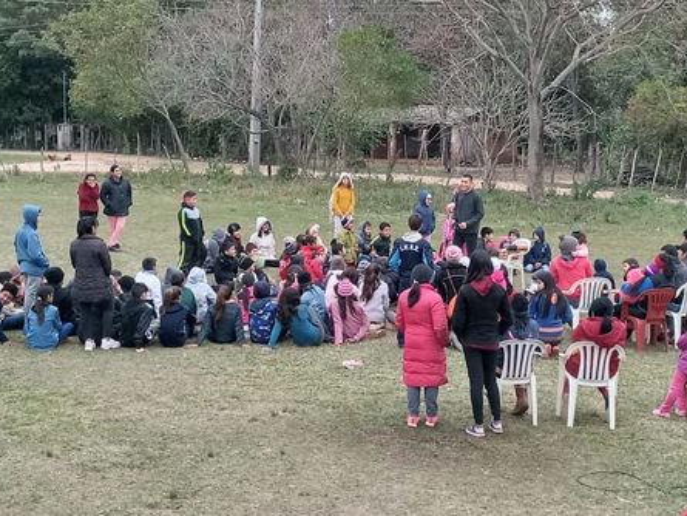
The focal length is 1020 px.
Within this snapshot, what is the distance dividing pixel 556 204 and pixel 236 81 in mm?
10310

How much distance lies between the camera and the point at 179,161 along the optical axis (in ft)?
134

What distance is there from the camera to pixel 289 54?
29.3 m

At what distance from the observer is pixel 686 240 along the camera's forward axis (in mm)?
12264

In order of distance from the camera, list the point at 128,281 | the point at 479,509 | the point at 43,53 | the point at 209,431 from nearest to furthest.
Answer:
the point at 479,509 < the point at 209,431 < the point at 128,281 < the point at 43,53

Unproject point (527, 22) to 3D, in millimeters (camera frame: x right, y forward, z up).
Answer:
(4475, 24731, 5738)

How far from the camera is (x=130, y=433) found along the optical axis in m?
8.00

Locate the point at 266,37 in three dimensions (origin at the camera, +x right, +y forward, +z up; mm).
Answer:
(-2241, 29864, 6401)

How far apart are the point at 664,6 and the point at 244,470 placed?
2066 centimetres

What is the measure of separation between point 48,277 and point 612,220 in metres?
14.5

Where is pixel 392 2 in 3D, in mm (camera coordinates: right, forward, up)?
(1765, 36426, 9118)

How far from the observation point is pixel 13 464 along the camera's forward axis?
7290 millimetres

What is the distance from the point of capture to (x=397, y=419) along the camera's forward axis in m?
8.44

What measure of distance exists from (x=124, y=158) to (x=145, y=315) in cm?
3460

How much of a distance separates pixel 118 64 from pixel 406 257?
71.2 feet

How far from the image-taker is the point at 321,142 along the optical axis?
105 ft

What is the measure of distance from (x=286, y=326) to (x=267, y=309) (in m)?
0.27

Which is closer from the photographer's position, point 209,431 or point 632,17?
point 209,431

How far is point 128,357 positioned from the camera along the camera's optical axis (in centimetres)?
1033

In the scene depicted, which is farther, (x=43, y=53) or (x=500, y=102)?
(x=43, y=53)

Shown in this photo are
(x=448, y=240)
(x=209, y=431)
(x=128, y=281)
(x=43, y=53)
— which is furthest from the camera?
(x=43, y=53)

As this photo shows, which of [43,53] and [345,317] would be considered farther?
[43,53]

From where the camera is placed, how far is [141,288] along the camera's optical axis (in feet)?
34.7
